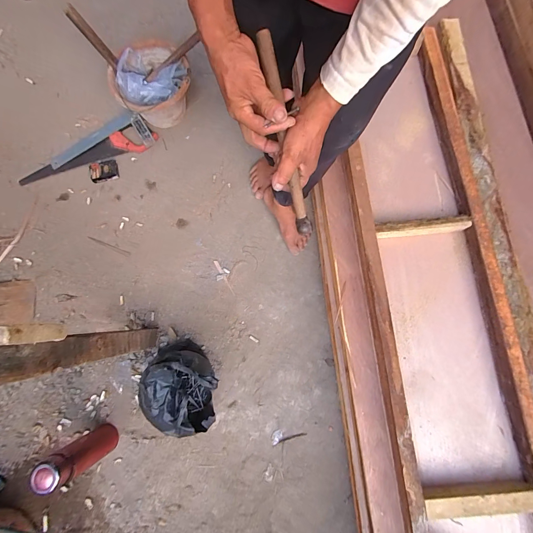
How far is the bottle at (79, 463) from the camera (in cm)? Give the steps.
Edges: (31, 490), (117, 429)
Real span ≈ 26.7 cm
Apparent span = √((117 - 31)² + (490 - 429)²) = 105 px
Focal length ≈ 300 px
Distance = focal length · real span / apparent span = 300 · 26.7 / 105 = 76.3 cm
